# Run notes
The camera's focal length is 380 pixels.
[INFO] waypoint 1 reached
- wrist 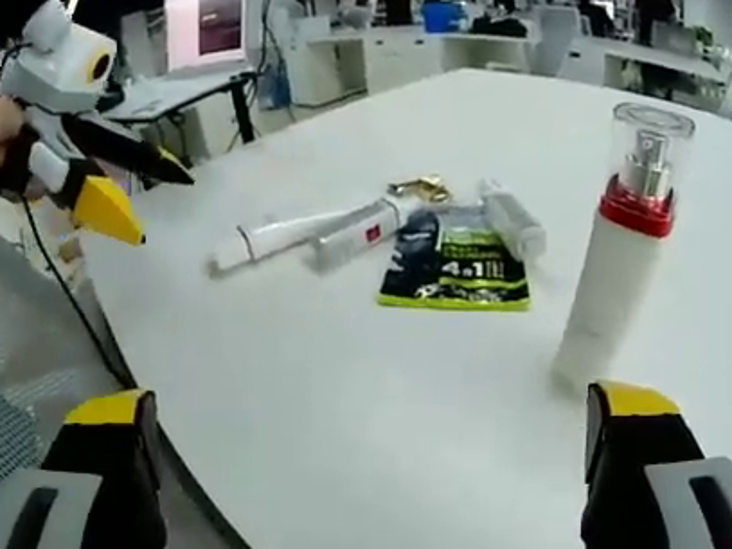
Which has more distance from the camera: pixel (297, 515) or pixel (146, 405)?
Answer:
pixel (297, 515)
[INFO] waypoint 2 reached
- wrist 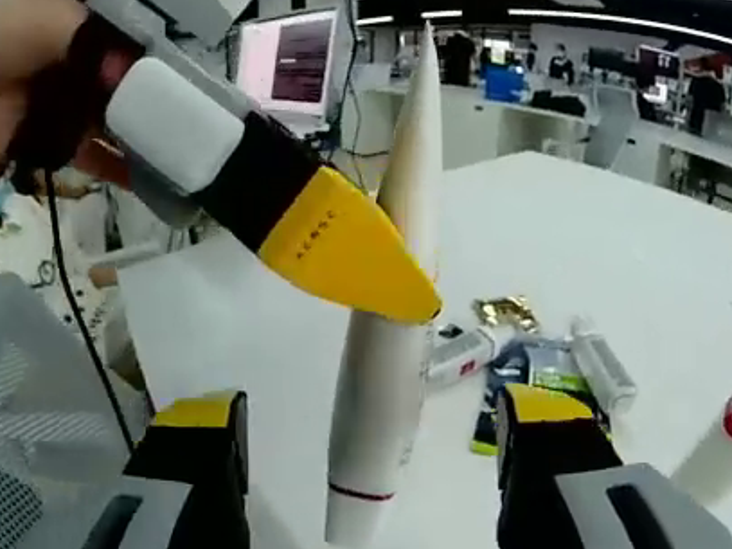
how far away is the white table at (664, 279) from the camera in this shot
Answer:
17.3 inches
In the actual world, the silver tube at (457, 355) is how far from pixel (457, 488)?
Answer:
4.6 inches
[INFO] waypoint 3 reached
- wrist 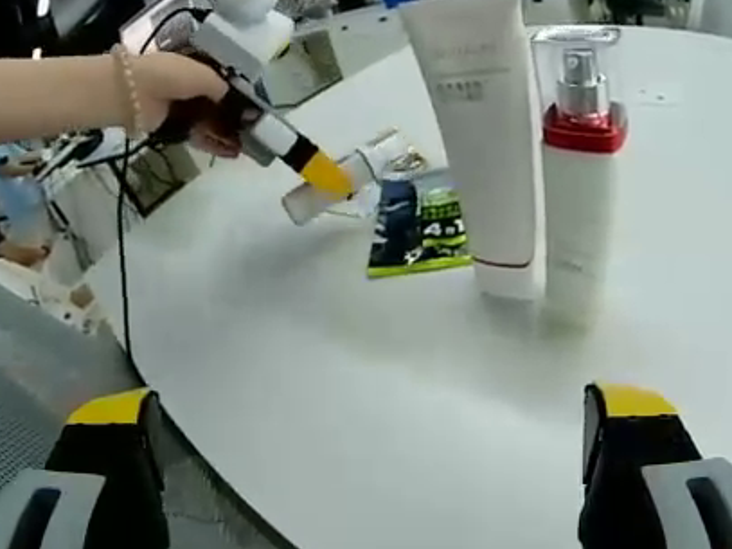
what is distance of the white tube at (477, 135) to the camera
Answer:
6.9 inches
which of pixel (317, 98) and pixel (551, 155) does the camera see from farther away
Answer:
pixel (317, 98)
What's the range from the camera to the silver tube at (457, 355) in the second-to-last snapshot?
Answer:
12.4 inches
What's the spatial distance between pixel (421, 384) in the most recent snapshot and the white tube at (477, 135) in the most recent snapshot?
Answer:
5.7 inches
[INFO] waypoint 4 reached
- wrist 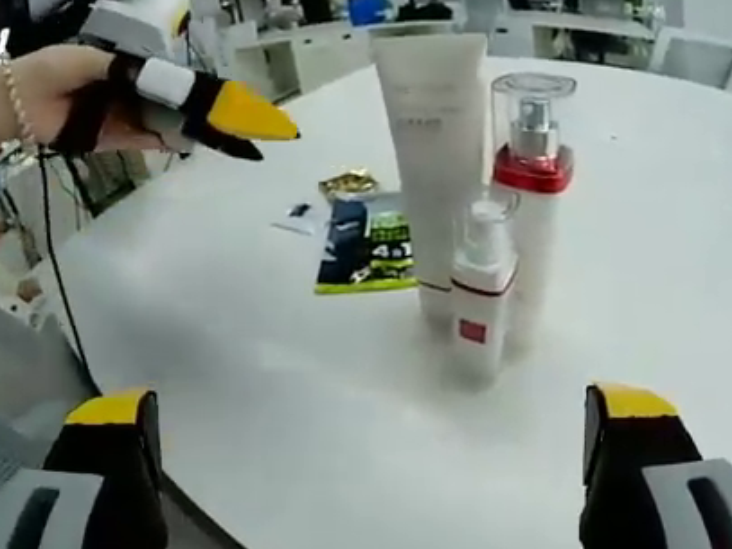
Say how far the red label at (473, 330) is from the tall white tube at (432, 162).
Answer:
3.6 inches
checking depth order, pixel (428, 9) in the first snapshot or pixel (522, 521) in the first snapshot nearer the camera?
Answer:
pixel (522, 521) in the first snapshot
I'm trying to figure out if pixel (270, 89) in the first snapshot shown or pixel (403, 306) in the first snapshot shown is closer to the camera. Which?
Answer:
pixel (403, 306) in the first snapshot shown
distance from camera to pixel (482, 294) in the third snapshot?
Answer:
10.1 inches
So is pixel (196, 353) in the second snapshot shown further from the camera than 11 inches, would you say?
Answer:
yes
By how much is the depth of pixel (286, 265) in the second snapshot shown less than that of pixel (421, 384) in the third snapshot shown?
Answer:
5.3 inches
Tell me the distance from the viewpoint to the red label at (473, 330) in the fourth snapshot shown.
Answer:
7.6 inches
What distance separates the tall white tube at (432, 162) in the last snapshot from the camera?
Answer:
7.7 inches
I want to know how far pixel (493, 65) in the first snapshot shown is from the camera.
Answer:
83.0 inches
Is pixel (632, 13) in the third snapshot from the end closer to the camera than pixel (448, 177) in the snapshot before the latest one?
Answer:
no
